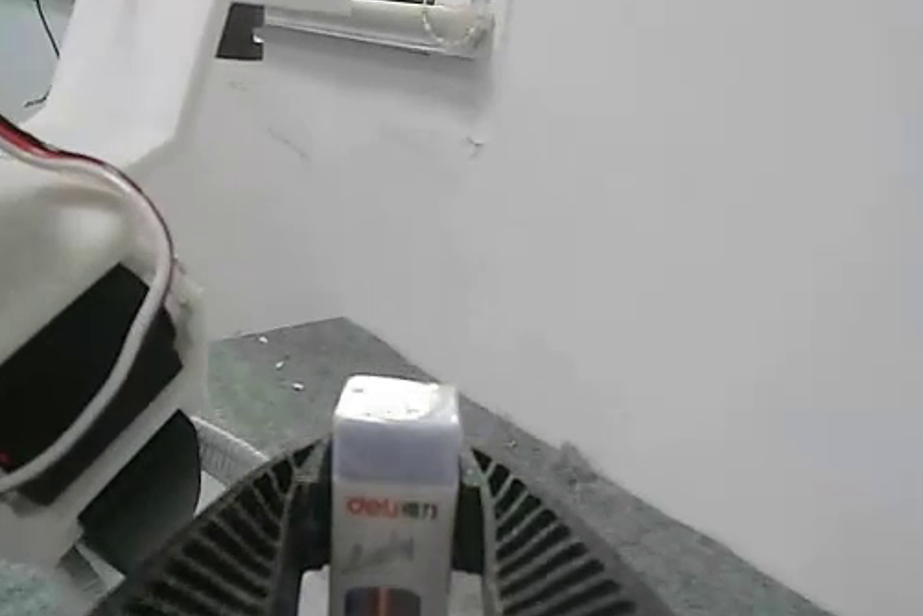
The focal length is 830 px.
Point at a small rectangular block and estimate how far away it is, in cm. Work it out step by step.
Position in the image: (395, 574)
Edges: (331, 553), (454, 557)
Size in the image = √((454 - 331)² + (557 - 553)²) = 123 px
Physical size ≈ 1.7 cm
Distance from the camera = focal length · physical size / size in the image = 830 · 1.7 / 123 = 11.5 cm
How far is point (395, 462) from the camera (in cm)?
11.4
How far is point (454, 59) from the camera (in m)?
0.59
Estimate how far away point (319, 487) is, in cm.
11.5
